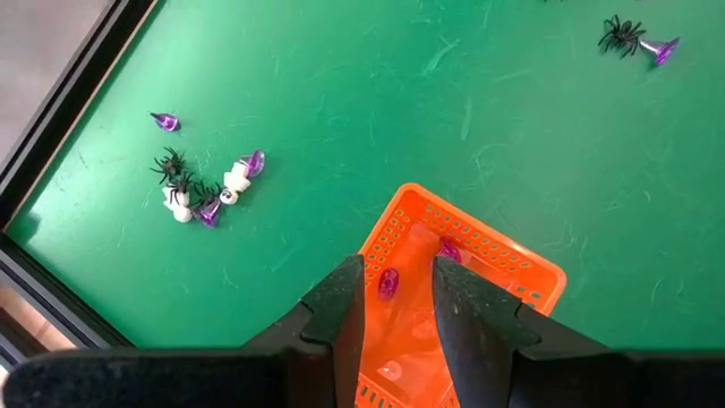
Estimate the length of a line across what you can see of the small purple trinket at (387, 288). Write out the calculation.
Real size ≈ 2.4 cm
Edges: (386, 301), (389, 269)
Size in pixels = √((389 − 386)² + (301 − 269)²) = 32 px
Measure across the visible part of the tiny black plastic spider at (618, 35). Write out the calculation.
Real size ≈ 2.4 cm
Edges: (607, 32), (638, 41)
Size in pixels = √((638 − 607)² + (41 − 32)²) = 32 px
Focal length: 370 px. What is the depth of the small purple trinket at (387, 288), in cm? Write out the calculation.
Distance = focal length × real size / size in pixels = 370 × 2.4 / 32 = 27.8 cm
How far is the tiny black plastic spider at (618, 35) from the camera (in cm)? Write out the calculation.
Distance = focal length × real size / size in pixels = 370 × 2.4 / 32 = 27.8 cm
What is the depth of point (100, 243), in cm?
33.3
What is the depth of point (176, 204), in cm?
31.1
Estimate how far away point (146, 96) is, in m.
0.343
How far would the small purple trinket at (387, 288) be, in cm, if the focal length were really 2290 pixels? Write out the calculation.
Distance = focal length × real size / size in pixels = 2290 × 2.4 / 32 = 171.8 cm
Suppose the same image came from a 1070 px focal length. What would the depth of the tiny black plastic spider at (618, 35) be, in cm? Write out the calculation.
Distance = focal length × real size / size in pixels = 1070 × 2.4 / 32 = 80.2 cm
